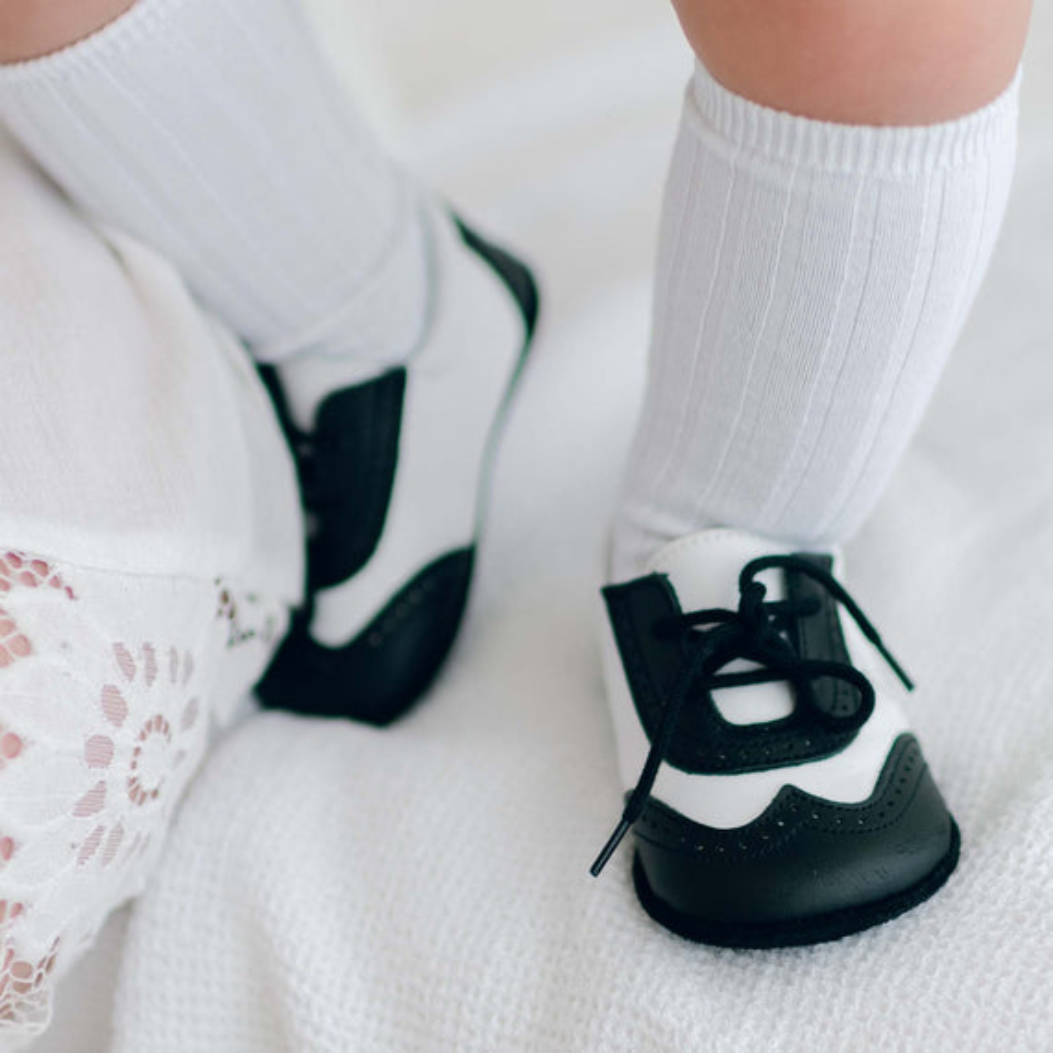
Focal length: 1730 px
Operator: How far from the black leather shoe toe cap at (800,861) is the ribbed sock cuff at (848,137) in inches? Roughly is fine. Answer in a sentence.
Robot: It's about 5 inches.
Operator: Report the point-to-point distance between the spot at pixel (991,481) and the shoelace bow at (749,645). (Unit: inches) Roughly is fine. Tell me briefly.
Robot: Best guess: 4 inches.
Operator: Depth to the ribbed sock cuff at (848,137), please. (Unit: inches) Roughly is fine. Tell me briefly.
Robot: Roughly 11 inches.
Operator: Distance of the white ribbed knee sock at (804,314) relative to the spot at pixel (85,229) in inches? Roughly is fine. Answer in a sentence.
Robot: That's roughly 6 inches.
